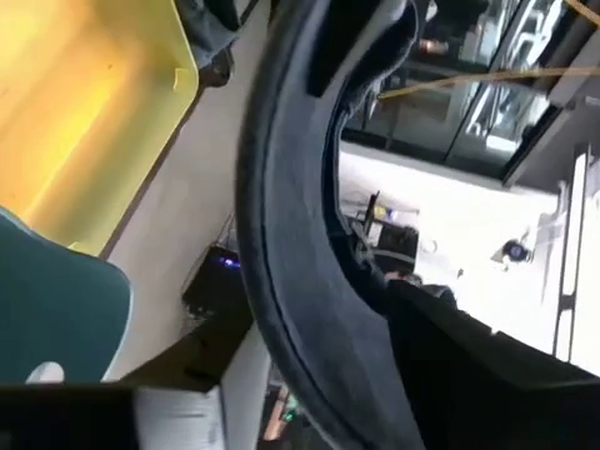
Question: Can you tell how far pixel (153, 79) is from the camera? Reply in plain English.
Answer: From where the picture was taken, pixel (153, 79) is about 34.7 cm away.

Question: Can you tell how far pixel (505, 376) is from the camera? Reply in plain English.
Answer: From where the picture was taken, pixel (505, 376) is about 5.9 cm away.

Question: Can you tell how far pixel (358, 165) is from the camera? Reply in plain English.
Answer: From where the picture was taken, pixel (358, 165) is about 544.1 cm away.

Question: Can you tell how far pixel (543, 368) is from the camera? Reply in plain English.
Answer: From where the picture was taken, pixel (543, 368) is about 6.1 cm away.

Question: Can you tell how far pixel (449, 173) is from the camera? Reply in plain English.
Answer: From where the picture was taken, pixel (449, 173) is about 532.7 cm away.

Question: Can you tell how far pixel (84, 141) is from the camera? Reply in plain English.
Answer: From where the picture was taken, pixel (84, 141) is about 31.9 cm away.

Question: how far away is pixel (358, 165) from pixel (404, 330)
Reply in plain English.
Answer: A straight line from pixel (404, 330) to pixel (358, 165) would be 546.3 cm long.

